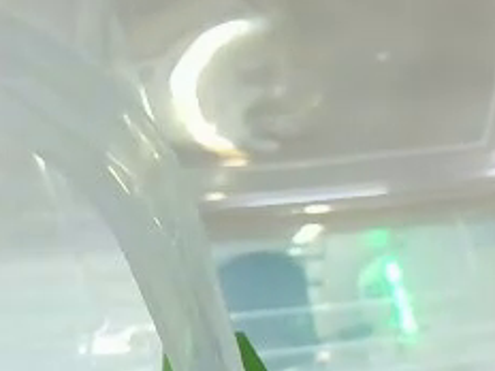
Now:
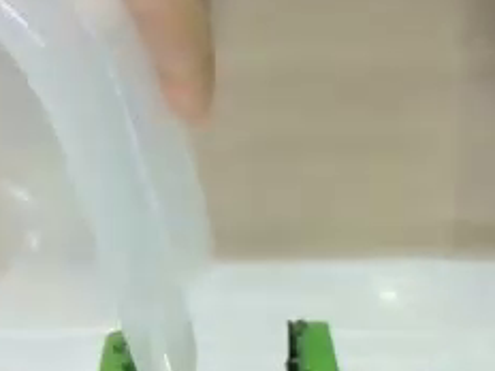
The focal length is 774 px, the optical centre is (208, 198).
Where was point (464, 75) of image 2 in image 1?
out of view
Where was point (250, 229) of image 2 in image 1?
out of view
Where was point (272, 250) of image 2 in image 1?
out of view
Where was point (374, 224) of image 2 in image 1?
out of view
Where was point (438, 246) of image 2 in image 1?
out of view
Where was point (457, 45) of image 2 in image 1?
out of view
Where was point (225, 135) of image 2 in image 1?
out of view
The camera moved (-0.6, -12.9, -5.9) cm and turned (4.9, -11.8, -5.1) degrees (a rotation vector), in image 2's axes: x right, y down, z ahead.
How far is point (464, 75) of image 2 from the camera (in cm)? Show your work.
Match in image 1: out of view, so can't triangulate
Estimated depth ≈ 30.5 cm
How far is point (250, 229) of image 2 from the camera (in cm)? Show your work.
Match in image 1: out of view, so can't triangulate
Estimated depth ≈ 36.2 cm
